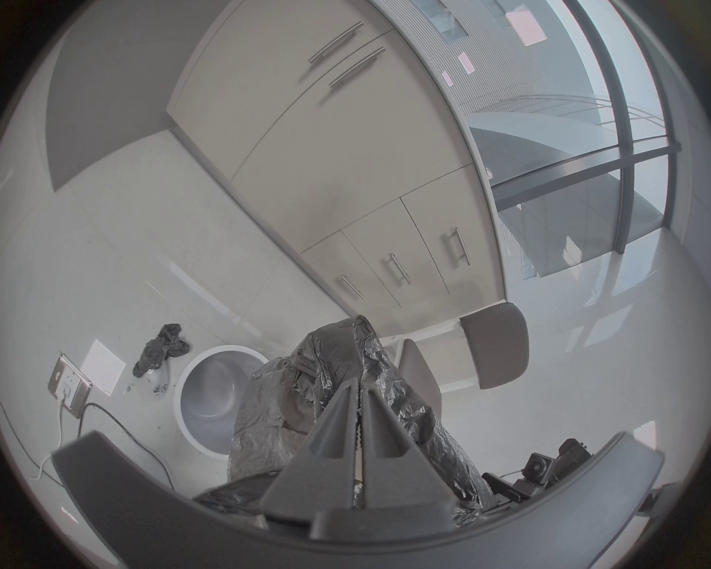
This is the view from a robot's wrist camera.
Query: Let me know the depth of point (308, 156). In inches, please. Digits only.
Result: 18.2
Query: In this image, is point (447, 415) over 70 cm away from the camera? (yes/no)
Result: Yes.
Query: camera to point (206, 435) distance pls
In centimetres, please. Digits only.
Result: 36.5
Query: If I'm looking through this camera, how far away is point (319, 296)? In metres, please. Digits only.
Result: 0.929
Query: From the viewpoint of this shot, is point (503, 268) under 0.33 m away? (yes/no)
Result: No.
